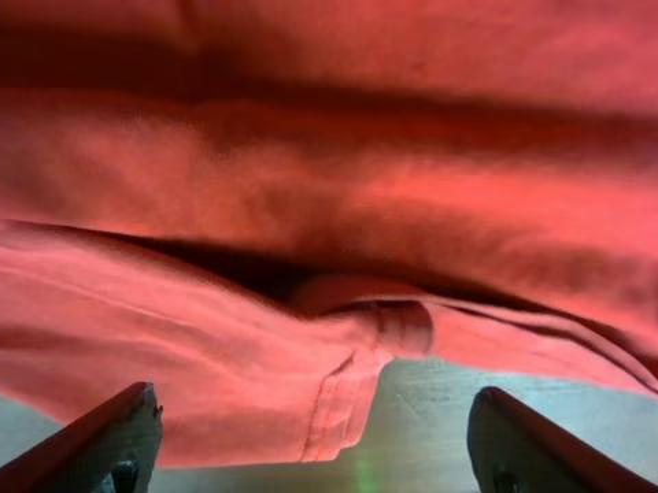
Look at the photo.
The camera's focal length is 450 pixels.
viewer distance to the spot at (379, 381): 18.7 cm
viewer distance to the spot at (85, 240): 11.9 cm
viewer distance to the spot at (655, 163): 12.6 cm
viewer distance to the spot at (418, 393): 19.2 cm
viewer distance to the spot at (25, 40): 10.7 cm
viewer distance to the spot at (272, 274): 13.2 cm
